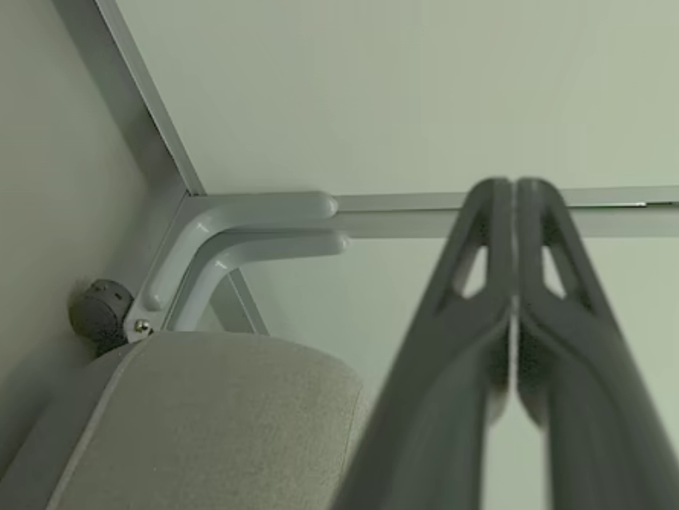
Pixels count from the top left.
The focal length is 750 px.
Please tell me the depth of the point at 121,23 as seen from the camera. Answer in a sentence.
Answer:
From the look of it, the point at 121,23 is 76.5 cm from the camera.
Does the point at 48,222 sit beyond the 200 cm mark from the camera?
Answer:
nope
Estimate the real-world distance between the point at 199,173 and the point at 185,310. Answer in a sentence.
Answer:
The segment joining the point at 199,173 and the point at 185,310 has a length of 16.0 cm.
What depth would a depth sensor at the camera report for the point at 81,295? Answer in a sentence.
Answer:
The point at 81,295 appears at a camera distance of 85.7 cm.
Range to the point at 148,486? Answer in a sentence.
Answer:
In this image, the depth of the point at 148,486 is roughly 65.5 cm.
